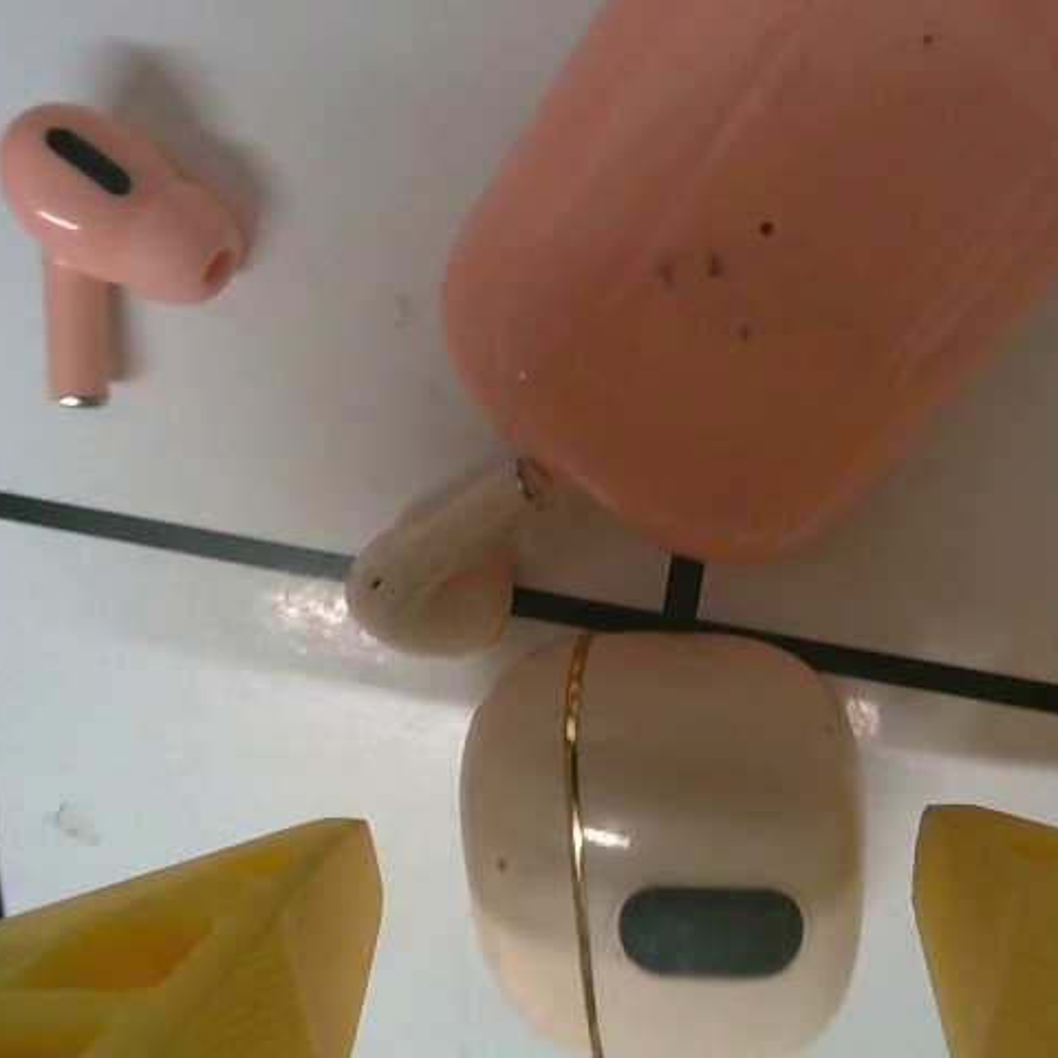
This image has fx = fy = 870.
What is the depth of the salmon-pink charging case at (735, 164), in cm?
7.3
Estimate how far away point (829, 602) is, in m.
0.101
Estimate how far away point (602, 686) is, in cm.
8.5
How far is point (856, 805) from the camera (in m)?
0.086
